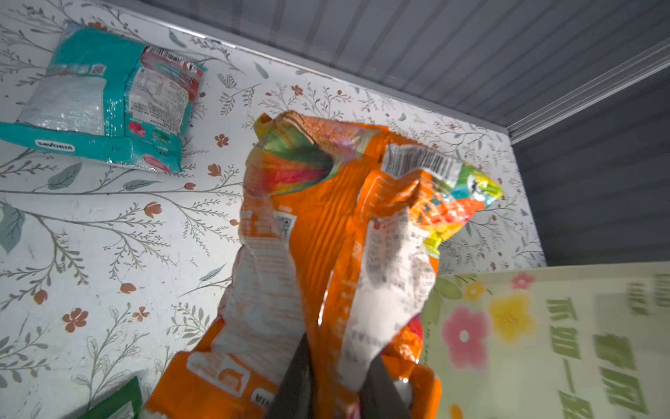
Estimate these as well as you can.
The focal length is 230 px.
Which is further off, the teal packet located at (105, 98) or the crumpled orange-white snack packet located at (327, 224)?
Looks like the teal packet.
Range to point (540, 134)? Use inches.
Around 25.9in.
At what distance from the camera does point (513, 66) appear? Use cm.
The depth is 48.7cm.
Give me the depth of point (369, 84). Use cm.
Roughly 45.2cm.
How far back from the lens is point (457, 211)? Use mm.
83mm.
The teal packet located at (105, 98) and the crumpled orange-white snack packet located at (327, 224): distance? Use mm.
Close to 274mm.
